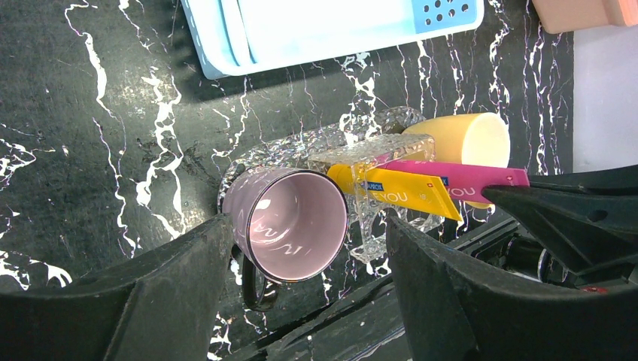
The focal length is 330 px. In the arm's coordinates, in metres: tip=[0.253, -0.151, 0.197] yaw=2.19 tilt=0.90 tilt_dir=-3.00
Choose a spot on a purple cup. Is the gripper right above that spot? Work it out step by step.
Purple cup: at (284, 202)
Spot straight below the gripper: (212, 184)
Gap right in the image ≈ 0.065 m
Gap up in the image ≈ -0.019 m
Image right, in the arm's axes = (cos(yaw), sin(yaw)) = (cos(2.19), sin(2.19)) = (-0.580, 0.814)
Image up, in the arm's axes = (-sin(yaw), cos(yaw)) = (-0.814, -0.580)
Move = gap right × image right + gap up × image up = 0.065 × (-0.580, 0.814) + (-0.019) × (-0.814, -0.580) = (-0.022, 0.064) m
Goal = tip + move = (0.253, -0.151) + (-0.022, 0.064) = (0.231, -0.087) m
Distance to move = √((-0.022)² + 0.064²) = 0.068 m
Lined up (within 0.02 m)? 0.068 ≥ 0.02, so no
